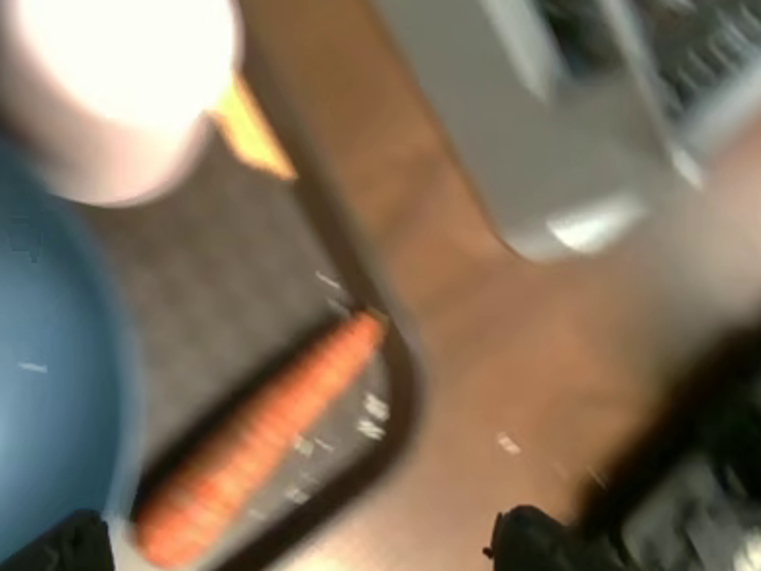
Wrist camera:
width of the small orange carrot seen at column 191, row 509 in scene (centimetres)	2.4
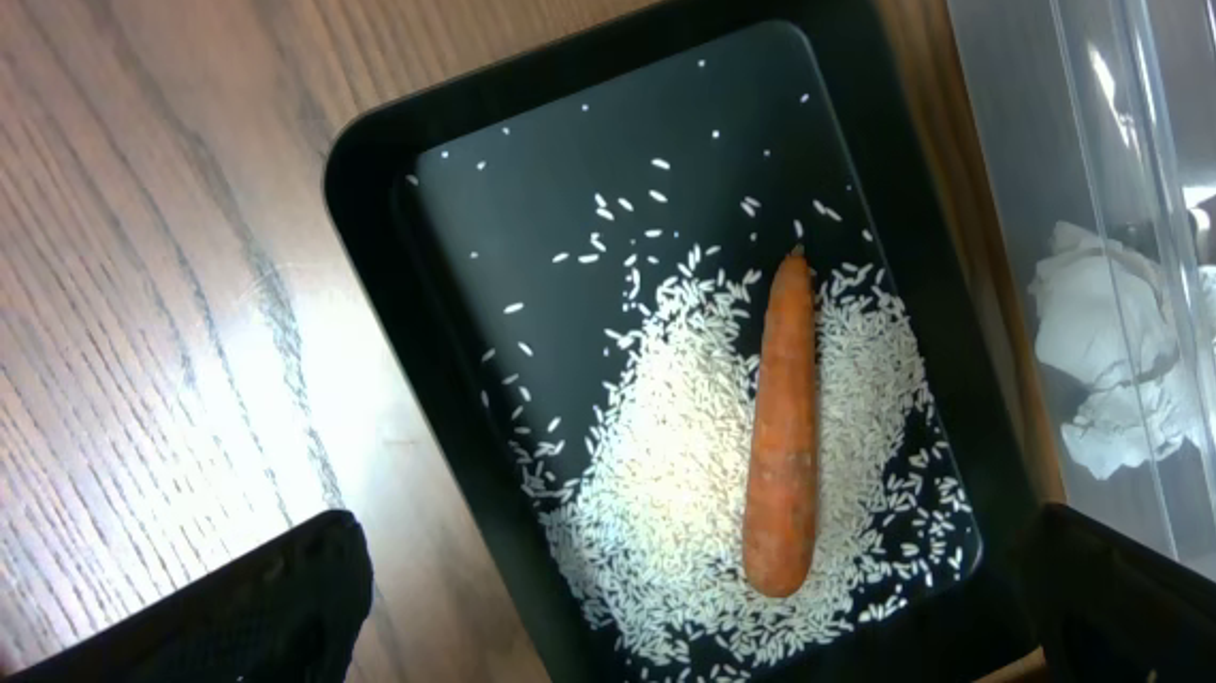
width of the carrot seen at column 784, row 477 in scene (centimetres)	2.2
